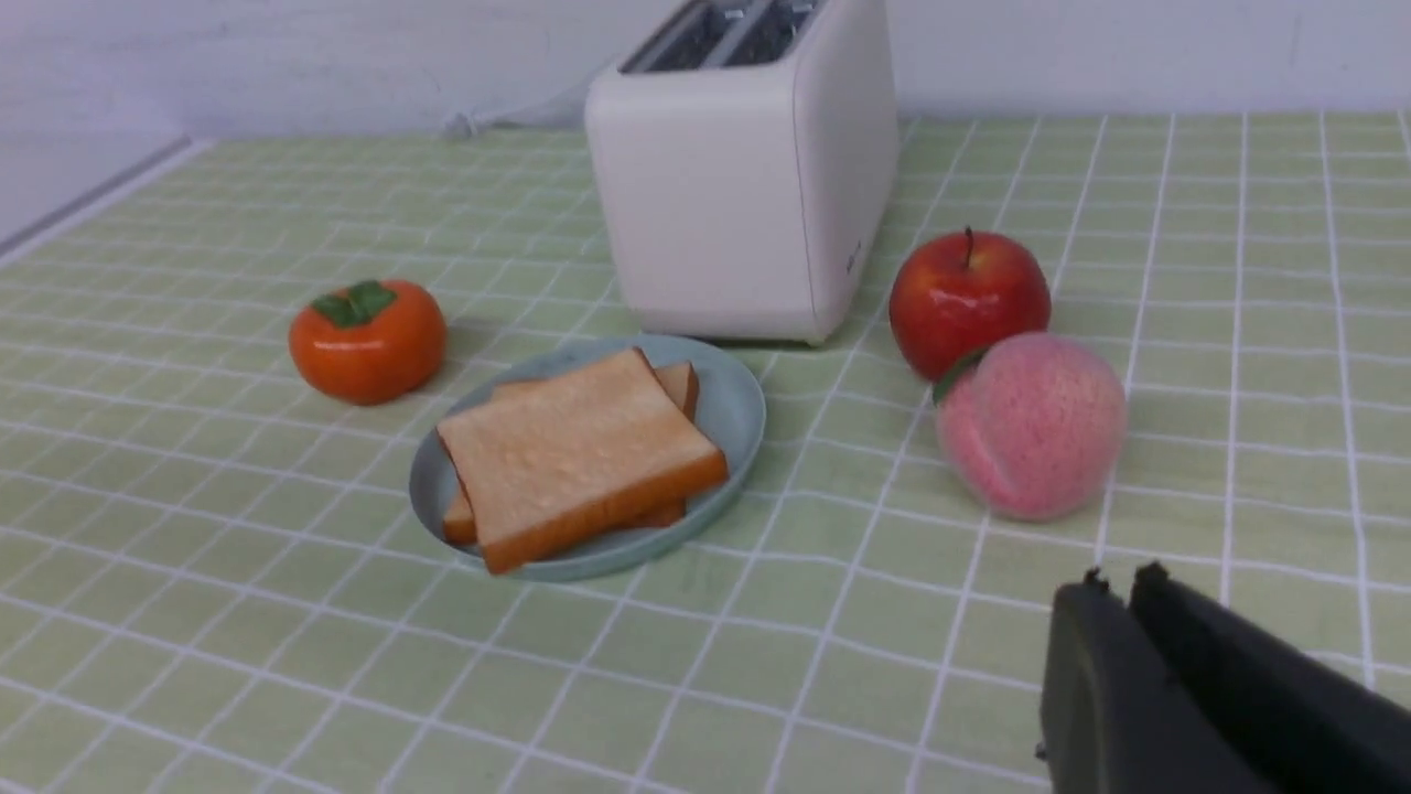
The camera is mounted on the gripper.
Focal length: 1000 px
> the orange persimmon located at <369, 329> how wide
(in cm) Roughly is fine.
9cm
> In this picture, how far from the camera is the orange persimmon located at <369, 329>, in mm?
595mm
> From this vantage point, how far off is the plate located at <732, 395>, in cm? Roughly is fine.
55cm
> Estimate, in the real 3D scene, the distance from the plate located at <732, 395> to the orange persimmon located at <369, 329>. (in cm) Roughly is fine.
22cm
